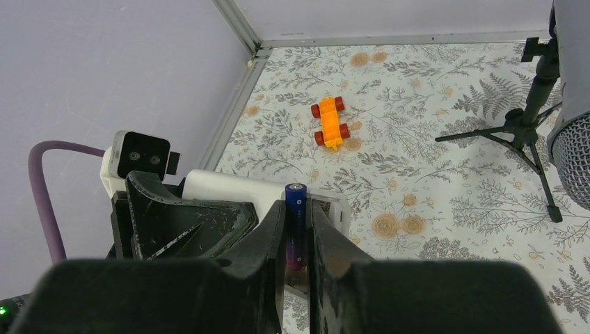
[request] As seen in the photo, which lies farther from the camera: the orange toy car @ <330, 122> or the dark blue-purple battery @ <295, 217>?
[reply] The orange toy car
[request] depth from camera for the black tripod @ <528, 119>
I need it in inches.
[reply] 14 in
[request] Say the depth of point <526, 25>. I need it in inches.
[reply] 20 in
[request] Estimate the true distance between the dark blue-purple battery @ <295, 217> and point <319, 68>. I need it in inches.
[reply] 23 in
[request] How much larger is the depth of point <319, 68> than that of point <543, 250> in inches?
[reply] 11 in
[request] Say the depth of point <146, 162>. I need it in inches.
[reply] 10 in
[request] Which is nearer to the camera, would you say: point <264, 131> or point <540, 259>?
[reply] Point <540, 259>
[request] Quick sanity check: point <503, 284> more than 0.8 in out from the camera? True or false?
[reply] True
